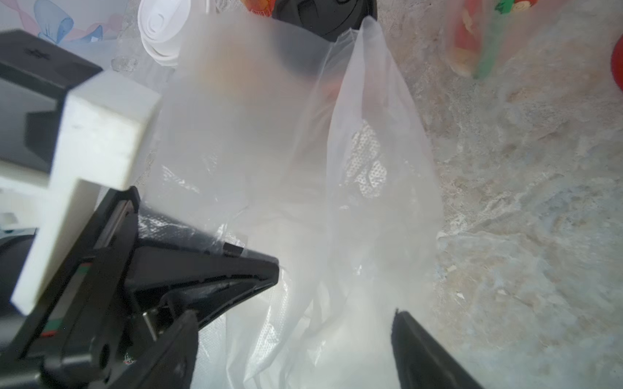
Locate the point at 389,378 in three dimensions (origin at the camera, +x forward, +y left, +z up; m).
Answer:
(0.326, -0.098, -0.217)

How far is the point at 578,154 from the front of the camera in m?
0.292

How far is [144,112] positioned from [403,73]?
351mm

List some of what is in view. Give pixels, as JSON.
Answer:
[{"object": "bag", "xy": [306, 155]}]

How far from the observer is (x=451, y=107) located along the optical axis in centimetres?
32.9

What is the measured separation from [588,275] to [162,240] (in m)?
0.413

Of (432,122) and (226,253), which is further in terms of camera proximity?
(432,122)

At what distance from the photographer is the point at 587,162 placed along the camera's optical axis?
0.290 meters

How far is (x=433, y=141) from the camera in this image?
33.2cm

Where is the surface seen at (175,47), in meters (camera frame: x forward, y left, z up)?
(0.234, 0.136, 0.138)

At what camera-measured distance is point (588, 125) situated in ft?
0.956

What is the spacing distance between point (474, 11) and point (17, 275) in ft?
1.179

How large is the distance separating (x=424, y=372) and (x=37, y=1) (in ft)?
2.489

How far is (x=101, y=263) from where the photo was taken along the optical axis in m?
0.104

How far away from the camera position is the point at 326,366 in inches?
13.57

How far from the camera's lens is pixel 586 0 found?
0.298m

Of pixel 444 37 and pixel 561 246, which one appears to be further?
pixel 444 37
